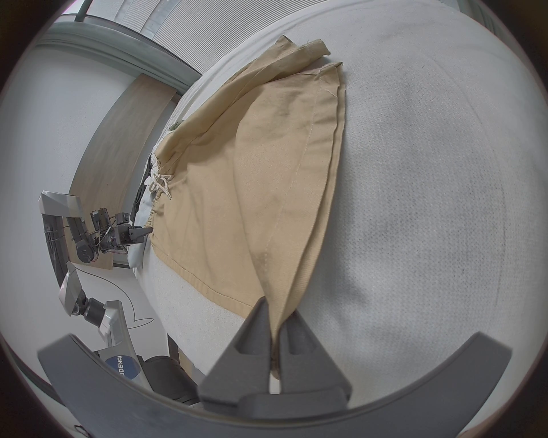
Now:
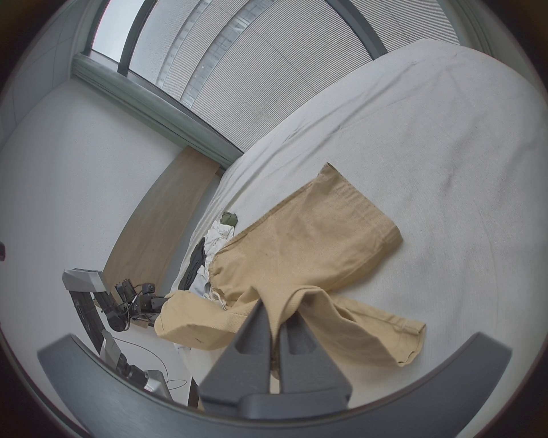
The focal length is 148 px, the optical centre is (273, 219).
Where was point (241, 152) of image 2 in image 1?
[201, 74]
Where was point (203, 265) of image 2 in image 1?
[149, 175]
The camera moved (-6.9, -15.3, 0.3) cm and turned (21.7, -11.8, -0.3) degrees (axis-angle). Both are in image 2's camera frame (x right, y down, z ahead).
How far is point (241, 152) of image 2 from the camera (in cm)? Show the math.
Match in image 1: (201, 74)
Lens distortion: too large to triangulate
Depth ≈ 128.8 cm
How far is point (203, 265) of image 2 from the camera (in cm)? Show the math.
Match in image 1: (149, 175)
Lens distortion: too large to triangulate
Depth ≈ 52.7 cm
